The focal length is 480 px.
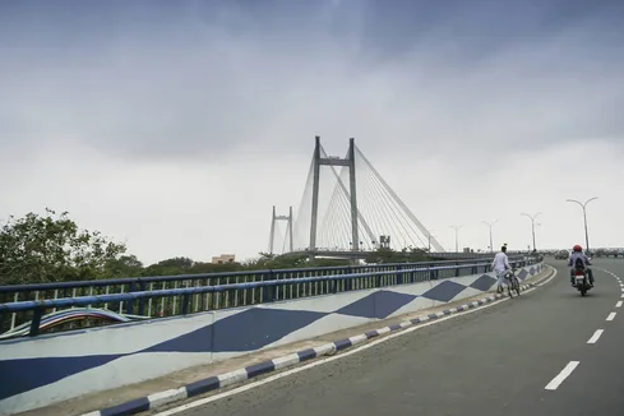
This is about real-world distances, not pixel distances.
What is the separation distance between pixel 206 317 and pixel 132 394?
5.75 ft

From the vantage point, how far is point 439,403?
5597mm

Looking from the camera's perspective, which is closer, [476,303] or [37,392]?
[37,392]

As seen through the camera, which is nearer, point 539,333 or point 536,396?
point 536,396

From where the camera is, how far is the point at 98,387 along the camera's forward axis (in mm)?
5916

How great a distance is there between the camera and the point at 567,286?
2283cm

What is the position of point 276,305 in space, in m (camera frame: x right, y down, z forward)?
(-0.65, 1.80, 8.90)

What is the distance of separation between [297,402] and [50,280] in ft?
65.0

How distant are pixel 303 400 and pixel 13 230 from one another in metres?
22.2

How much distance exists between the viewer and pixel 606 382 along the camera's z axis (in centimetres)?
634

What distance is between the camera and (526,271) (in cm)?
2782

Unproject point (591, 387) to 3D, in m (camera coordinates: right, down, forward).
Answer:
(3.56, 2.28, 6.13)

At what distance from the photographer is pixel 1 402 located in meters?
5.03

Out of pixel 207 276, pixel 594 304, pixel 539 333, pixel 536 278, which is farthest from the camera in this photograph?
pixel 536 278

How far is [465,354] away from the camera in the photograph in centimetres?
839

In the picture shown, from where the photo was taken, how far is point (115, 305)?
33.1ft

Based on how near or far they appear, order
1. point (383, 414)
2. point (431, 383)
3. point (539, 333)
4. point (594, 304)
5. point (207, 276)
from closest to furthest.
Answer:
point (383, 414), point (431, 383), point (539, 333), point (207, 276), point (594, 304)

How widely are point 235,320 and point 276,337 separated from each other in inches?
44.9

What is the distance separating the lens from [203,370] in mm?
7061

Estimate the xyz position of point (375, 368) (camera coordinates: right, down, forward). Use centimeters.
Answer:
(100, 250, 756)

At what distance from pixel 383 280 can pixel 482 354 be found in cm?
566

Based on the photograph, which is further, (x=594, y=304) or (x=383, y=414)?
(x=594, y=304)

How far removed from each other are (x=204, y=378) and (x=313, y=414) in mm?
1958
